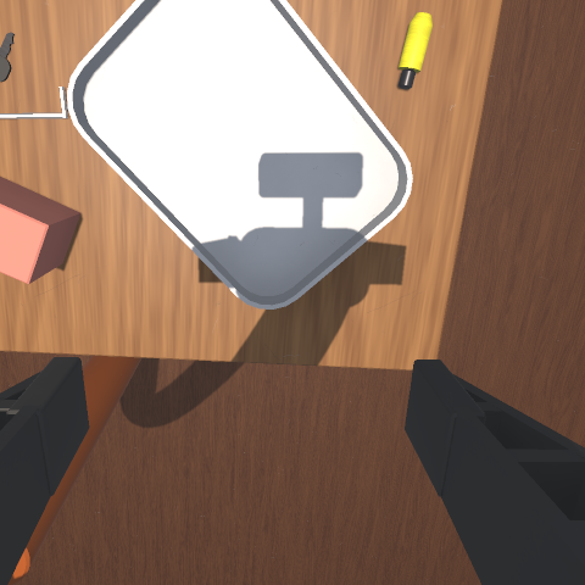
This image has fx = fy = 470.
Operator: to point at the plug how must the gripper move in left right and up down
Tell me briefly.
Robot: 5.0 inches right and 4.7 inches up, then it's aligned.
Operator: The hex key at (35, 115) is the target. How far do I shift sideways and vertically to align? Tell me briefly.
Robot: Move 7.0 inches left and 2.8 inches up.
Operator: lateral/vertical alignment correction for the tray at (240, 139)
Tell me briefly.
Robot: Jog 0.3 inches left and 2.1 inches up.
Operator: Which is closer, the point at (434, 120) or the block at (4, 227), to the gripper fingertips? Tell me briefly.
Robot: Should be the block at (4, 227).
